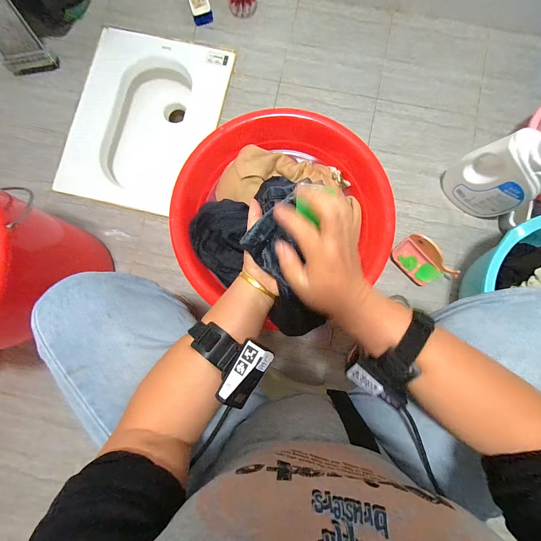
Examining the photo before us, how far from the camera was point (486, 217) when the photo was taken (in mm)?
687

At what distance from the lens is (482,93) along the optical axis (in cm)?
72.2

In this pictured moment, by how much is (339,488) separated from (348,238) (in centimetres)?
20.3

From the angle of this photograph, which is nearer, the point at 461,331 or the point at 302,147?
the point at 461,331

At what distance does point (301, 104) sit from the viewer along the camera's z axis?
747mm

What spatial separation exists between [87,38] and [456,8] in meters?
1.095

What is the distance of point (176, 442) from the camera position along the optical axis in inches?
9.77

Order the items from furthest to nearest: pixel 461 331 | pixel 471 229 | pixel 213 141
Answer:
pixel 471 229, pixel 213 141, pixel 461 331

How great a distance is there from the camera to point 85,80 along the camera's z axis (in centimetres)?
77.3

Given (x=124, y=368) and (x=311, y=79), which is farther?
(x=311, y=79)

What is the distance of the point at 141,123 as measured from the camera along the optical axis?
844 millimetres

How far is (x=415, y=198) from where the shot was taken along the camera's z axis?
71.9cm

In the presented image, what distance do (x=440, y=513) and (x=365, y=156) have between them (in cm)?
56.9

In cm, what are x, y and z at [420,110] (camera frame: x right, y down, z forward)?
(42.8, -45.6, 72.7)

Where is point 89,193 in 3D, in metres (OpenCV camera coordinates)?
(-0.562, -0.238, 0.791)

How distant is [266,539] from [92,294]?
0.270m

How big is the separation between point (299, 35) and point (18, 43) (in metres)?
0.782

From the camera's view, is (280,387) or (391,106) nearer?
(280,387)

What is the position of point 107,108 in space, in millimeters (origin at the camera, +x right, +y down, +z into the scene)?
(-479, -476, 751)

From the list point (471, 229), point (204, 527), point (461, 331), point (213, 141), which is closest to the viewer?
point (204, 527)

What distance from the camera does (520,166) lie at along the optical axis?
0.507 m

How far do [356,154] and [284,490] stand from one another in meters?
0.592

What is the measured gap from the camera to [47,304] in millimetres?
262
